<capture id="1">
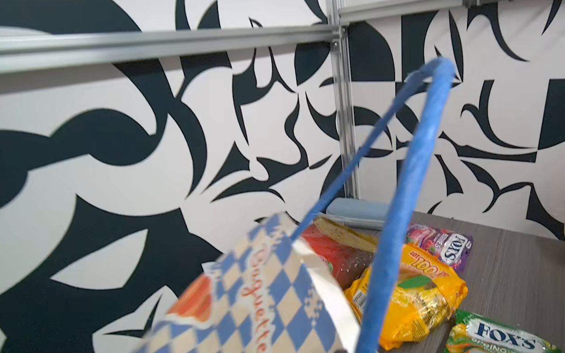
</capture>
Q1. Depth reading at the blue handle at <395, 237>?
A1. roughly 2.3 inches

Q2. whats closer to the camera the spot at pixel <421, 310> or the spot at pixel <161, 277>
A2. the spot at pixel <421, 310>

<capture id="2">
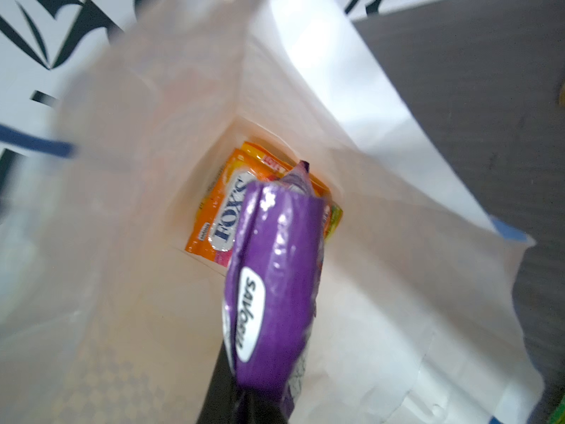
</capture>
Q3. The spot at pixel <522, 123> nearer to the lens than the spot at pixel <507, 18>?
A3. yes

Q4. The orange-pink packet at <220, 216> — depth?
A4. roughly 11.4 inches

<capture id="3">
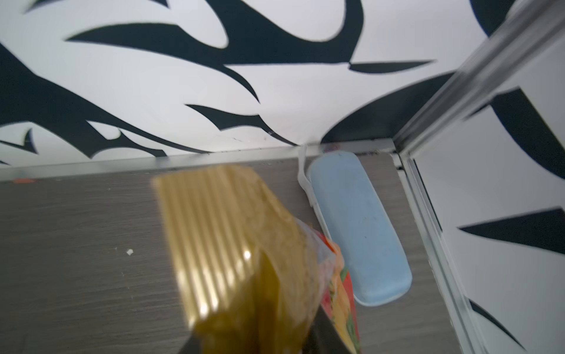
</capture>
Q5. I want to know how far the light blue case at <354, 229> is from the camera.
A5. roughly 9.2 inches

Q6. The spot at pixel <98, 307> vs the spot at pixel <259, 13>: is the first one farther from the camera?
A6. yes

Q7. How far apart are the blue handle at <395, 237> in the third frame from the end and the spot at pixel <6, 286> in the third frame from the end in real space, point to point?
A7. roughly 19.8 inches

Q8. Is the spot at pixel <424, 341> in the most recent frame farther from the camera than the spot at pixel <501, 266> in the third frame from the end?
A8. no

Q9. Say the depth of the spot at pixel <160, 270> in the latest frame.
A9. roughly 9.6 inches

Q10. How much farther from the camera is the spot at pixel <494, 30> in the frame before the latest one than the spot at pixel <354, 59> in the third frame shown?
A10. 4.3 inches

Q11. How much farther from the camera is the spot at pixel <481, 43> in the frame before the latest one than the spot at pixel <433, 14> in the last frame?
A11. 5.6 inches

